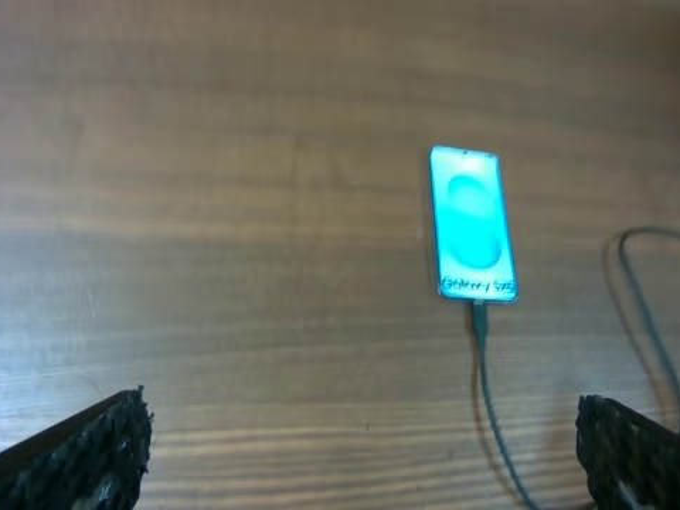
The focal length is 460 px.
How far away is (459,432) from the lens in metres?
0.328

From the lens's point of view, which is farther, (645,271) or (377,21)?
(377,21)

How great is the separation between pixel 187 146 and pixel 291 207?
98 mm

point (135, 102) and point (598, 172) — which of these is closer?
point (135, 102)

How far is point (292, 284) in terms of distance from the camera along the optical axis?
35.0 centimetres

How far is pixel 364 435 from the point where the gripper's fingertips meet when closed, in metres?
0.239

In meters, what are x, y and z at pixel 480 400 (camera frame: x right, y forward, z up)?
(0.107, 0.341, -0.110)

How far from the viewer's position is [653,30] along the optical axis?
0.597 m

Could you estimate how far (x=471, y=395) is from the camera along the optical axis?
341mm

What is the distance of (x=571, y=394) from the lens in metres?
0.357

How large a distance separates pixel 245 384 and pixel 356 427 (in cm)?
8.1

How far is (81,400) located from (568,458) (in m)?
0.342

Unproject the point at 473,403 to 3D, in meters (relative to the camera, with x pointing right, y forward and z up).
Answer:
(0.101, 0.339, -0.112)

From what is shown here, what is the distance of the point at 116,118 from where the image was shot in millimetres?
380

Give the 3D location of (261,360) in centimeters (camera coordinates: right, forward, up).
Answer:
(-5.4, 32.3, -7.3)

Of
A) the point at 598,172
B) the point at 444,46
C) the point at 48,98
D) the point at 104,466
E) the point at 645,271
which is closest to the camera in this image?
the point at 104,466

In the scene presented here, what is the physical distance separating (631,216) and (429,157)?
222 millimetres

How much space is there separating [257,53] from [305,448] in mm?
348

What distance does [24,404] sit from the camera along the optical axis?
0.287m

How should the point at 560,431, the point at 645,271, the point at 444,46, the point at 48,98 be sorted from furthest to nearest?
the point at 444,46 > the point at 645,271 > the point at 48,98 > the point at 560,431

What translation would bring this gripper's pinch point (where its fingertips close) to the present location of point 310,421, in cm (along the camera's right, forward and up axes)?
(-2.5, 21.8, -7.9)

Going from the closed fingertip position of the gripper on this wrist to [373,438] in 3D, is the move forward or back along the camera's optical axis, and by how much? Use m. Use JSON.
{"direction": "forward", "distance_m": 0.221}

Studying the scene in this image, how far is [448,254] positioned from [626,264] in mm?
191

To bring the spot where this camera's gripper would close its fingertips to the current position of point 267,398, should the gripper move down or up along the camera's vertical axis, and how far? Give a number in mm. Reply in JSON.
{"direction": "down", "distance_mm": 63}

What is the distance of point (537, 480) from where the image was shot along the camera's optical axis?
0.324 meters

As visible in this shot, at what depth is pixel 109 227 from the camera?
1.121 ft

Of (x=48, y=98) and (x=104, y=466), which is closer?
(x=104, y=466)
